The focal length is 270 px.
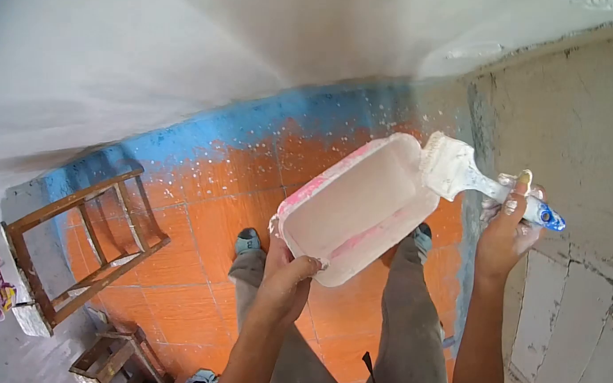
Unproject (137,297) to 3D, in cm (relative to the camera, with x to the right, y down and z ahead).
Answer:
(-89.0, 52.0, 113.2)

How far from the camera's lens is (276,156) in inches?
38.18

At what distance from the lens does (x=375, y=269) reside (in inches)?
41.07

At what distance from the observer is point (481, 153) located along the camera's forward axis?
885 millimetres

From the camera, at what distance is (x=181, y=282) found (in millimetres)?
1095

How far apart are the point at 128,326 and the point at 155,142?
3.485 ft

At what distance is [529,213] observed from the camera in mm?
197

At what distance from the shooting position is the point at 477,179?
244 mm

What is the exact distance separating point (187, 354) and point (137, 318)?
0.334 meters

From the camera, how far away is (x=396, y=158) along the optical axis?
351mm

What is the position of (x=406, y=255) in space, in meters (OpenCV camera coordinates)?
(0.363, 0.238, 0.936)

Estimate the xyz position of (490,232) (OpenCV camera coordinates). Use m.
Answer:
(0.182, 0.041, 0.225)

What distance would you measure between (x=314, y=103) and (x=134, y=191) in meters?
0.851

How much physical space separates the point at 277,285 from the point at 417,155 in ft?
0.714

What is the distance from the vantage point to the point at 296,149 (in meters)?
0.965

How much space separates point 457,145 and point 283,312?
271 mm

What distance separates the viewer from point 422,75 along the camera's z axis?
0.752 meters
